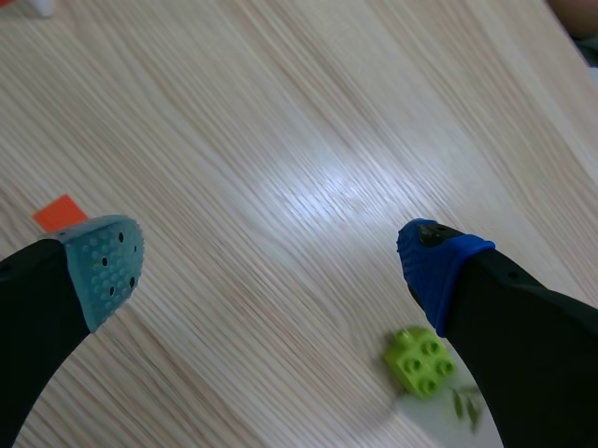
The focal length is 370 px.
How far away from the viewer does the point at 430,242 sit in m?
0.103

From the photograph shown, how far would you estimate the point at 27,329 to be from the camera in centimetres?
7.8

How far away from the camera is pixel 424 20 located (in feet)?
0.911

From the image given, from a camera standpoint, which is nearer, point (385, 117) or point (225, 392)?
point (225, 392)

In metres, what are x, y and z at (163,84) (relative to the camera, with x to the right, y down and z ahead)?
(-0.085, -0.083, 0.218)

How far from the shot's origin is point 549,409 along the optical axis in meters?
0.066

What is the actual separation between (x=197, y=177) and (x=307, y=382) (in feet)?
0.470

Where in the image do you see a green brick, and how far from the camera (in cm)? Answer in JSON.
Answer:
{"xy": [418, 361], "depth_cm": 22.5}

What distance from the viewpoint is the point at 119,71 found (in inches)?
8.30

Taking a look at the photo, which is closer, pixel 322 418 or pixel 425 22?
pixel 322 418

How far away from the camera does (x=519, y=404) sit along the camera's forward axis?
7.4 cm

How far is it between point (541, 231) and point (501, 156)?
71mm

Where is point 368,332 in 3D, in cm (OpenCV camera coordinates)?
(4.2, 7.4, 24.2)

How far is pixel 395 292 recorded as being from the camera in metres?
0.251

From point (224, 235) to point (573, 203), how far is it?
0.954 feet

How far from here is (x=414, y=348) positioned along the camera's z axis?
0.227 m

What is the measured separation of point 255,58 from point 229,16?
31 millimetres
